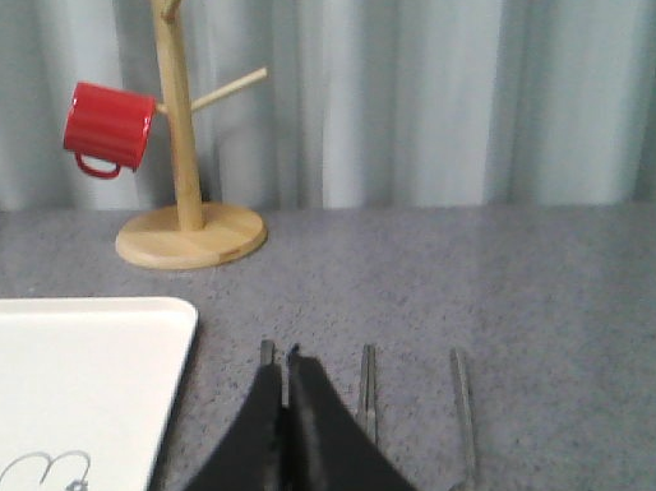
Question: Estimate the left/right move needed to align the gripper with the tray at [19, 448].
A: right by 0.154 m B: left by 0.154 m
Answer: B

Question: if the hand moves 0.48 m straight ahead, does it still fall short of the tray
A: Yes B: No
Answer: B

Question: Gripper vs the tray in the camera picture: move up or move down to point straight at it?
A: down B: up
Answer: A

